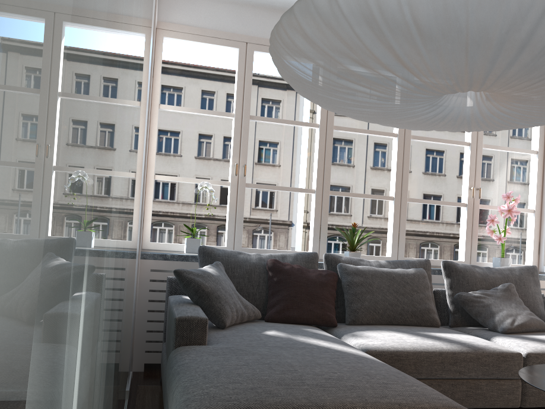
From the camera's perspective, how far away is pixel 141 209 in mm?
3426

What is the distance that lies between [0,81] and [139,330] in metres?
3.48

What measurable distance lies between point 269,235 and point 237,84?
54166mm

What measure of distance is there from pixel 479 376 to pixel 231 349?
1416 millimetres

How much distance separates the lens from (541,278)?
427 cm

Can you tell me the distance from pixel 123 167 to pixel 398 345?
197cm

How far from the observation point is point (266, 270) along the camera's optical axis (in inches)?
134

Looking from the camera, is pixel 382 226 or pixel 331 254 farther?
pixel 382 226

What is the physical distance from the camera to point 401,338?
2.90 metres

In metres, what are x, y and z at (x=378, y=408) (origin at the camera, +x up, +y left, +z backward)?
(-0.65, -0.34, -1.62)

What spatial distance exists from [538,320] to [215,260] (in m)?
2.19

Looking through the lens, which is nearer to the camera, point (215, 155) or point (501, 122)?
point (501, 122)

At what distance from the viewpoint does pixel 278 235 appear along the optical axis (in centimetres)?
5792

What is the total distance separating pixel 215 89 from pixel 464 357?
195ft

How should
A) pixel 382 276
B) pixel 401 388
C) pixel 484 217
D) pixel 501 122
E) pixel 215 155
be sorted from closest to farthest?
pixel 401 388
pixel 501 122
pixel 382 276
pixel 484 217
pixel 215 155

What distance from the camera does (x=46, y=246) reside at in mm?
403

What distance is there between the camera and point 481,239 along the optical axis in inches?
1958

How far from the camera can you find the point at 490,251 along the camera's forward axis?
162ft

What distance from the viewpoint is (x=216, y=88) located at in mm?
60166

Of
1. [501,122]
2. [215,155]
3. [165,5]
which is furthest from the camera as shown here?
[215,155]

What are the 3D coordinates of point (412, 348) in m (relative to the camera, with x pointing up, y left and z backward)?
(-0.76, -0.74, -2.73)

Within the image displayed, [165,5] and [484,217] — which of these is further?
[484,217]

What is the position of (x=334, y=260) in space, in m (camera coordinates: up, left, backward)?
(-0.39, -0.43, -3.60)
